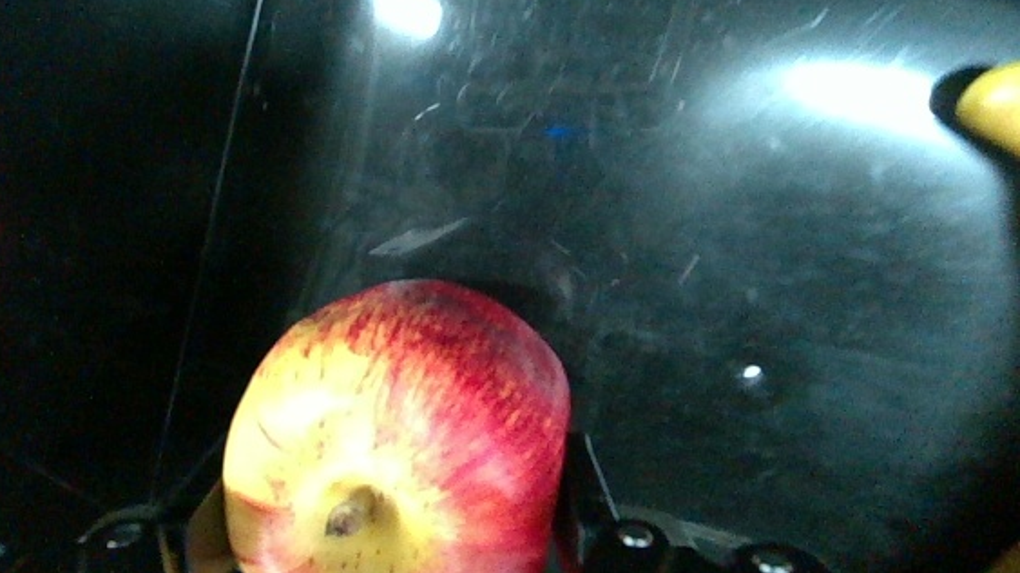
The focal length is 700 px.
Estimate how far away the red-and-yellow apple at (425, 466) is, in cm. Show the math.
Real size ≈ 6.2 cm
Edge pixels: (223, 466), (562, 466)
Size in pixels = 562 - 223 = 339 px
Depth = focal length × real size / size in pixels = 700 × 6.2 / 339 = 12.8 cm
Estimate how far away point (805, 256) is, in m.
0.169
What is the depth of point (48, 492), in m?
0.164
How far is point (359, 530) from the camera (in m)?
0.121
